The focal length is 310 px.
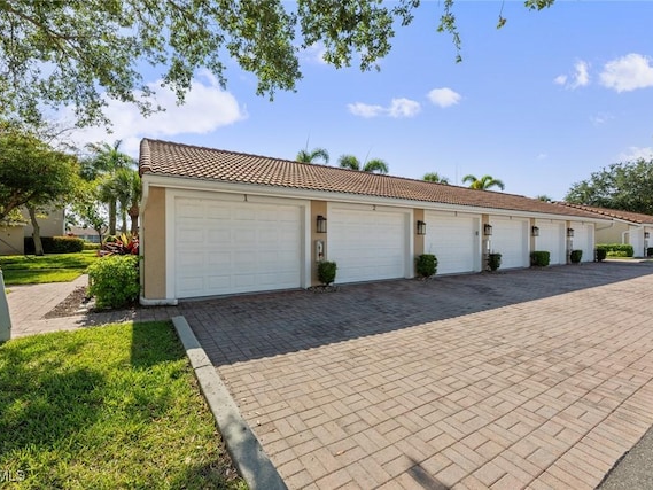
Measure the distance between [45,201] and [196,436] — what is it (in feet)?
76.7

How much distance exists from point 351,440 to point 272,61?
6.50 m

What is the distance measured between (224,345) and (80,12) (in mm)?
7669

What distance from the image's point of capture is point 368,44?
5.84 metres

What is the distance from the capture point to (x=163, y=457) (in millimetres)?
2397

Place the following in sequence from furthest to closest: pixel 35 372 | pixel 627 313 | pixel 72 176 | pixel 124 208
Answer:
pixel 124 208 > pixel 72 176 > pixel 627 313 > pixel 35 372

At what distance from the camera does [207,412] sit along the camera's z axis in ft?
9.92

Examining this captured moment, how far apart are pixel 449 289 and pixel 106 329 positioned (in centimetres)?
902

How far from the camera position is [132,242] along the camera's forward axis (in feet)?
31.0

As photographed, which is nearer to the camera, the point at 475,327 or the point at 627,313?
the point at 475,327

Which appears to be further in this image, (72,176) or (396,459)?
(72,176)

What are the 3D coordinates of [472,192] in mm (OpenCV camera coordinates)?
(8617, -3131, 18888)

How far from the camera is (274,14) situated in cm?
565

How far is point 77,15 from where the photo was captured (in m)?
6.54

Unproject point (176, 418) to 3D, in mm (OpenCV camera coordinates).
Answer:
(-1443, 1659, 2913)

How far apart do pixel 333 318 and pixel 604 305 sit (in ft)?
23.2

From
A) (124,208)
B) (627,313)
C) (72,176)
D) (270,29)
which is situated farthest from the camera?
(124,208)

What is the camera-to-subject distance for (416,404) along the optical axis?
331 cm

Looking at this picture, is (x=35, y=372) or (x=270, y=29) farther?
(x=270, y=29)

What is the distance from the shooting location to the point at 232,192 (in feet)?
25.6

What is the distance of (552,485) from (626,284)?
13573 millimetres

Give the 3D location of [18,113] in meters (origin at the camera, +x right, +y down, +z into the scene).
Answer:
(-7.92, -3.39, 7.66)

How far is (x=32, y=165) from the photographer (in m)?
15.9
